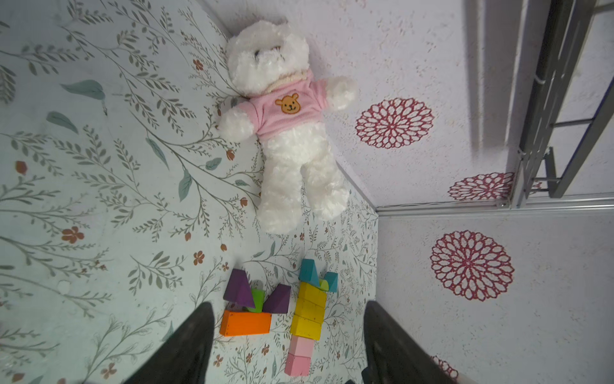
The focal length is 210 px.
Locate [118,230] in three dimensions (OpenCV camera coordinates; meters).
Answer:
(-0.177, 0.039, 0.220)

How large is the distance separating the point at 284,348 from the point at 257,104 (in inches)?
15.32

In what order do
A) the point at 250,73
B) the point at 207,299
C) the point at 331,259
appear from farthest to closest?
the point at 331,259, the point at 250,73, the point at 207,299

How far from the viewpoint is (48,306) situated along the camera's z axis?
0.18 metres

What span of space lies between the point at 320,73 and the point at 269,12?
5.18 inches

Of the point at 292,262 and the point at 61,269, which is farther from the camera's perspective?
the point at 292,262

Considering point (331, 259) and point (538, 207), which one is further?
point (538, 207)

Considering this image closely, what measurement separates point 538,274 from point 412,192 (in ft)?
1.26

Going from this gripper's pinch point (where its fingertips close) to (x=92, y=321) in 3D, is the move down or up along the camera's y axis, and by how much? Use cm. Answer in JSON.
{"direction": "down", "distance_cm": 6.3}

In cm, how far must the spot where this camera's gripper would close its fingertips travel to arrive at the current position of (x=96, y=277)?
21.6

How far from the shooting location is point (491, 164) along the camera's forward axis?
22.28 inches

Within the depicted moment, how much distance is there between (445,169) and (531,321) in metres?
0.46

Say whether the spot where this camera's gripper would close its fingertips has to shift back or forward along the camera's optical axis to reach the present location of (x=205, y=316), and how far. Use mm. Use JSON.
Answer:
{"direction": "back", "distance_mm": 17}

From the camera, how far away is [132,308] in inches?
8.70

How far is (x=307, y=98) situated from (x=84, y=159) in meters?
0.28

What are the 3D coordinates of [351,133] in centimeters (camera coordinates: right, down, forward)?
(15.3, -13.9, 55.8)

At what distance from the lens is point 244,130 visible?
0.32 metres

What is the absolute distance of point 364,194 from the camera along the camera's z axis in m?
0.75

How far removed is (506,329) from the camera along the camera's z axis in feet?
2.03

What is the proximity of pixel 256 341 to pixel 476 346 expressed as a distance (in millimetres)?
714

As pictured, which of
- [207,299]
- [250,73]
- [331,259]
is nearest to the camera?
[207,299]

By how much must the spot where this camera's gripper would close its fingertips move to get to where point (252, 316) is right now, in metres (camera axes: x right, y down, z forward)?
(-0.059, 0.122, 0.219)

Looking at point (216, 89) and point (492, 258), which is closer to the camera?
point (216, 89)

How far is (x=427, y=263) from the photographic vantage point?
775 mm

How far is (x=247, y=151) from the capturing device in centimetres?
35.9

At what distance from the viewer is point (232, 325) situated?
0.268ft

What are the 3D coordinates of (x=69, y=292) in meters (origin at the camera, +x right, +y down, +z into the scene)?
(-0.196, 0.085, 0.188)
